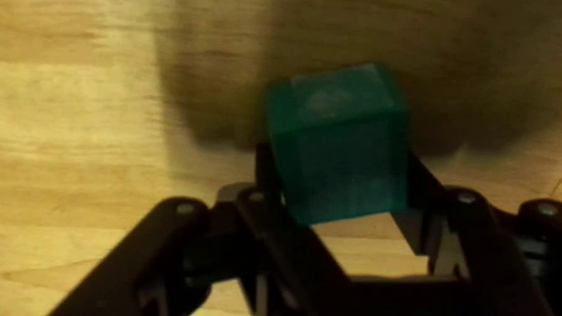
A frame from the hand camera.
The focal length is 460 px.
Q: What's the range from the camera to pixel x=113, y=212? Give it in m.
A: About 0.183 m
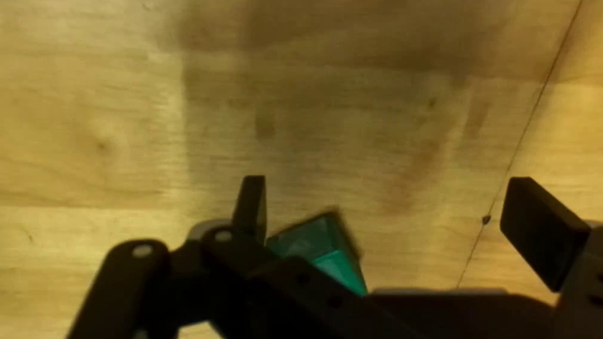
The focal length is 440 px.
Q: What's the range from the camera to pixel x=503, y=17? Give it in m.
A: About 0.178 m
